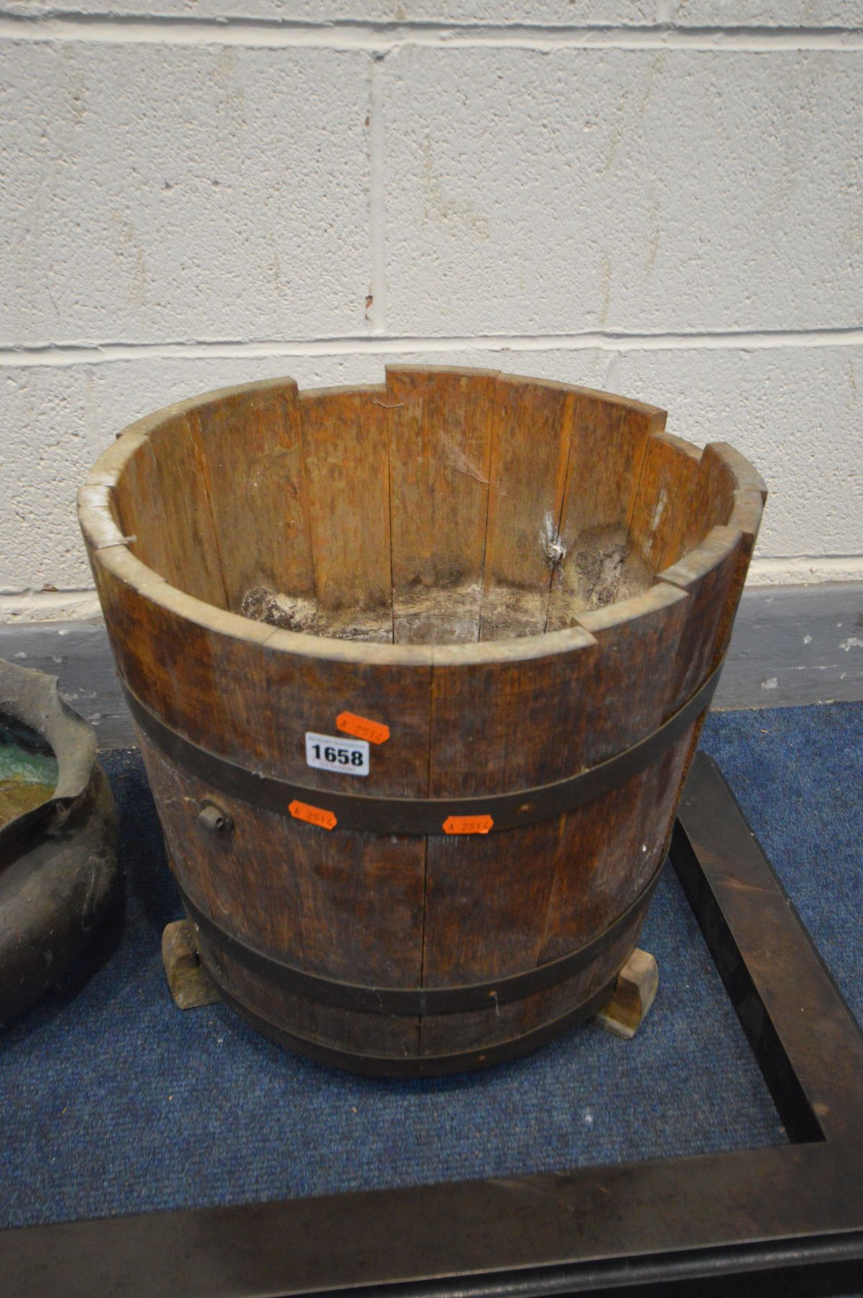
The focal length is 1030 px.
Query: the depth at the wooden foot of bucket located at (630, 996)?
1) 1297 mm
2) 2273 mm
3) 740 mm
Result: 3
